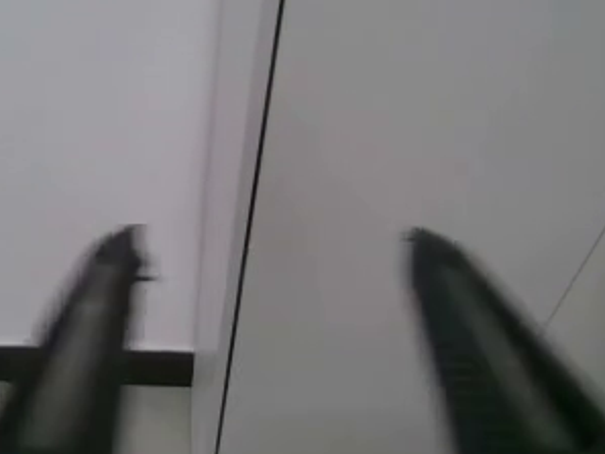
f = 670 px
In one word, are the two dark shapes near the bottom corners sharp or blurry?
Blurry
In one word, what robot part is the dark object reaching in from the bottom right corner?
Gripper
Kindly provide the distance between the point at (451, 204) and the spot at (296, 383).
About 17.5 cm.
Tell me the distance from the camera to the point at (451, 204).
About 38.4 cm.
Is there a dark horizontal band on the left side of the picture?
Yes, a dark horizontal band runs across the lower left.
What's the depth of the spot at (512, 188) in this frame?
About 38.3 cm.
